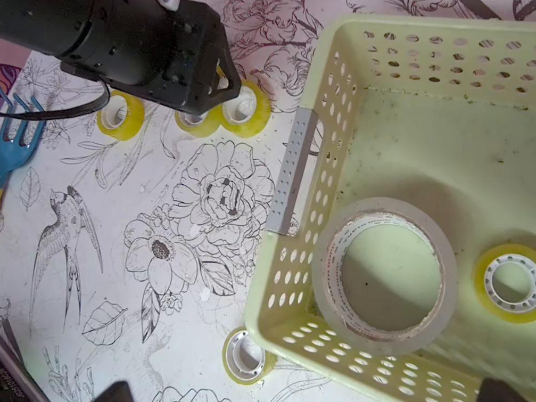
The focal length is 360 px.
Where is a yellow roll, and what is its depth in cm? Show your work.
Location: (524, 310)
Opposite edges: (495, 315), (534, 250)
Size in the image = √((534 − 495)² + (315 − 250)²) = 76 px
Real size ≈ 4.8 cm
Depth = focal length × real size ÷ size in the image = 360 × 4.8 ÷ 76 = 22.7 cm
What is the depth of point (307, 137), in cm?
23.9
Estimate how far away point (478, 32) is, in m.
0.215
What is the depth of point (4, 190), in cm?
44.6
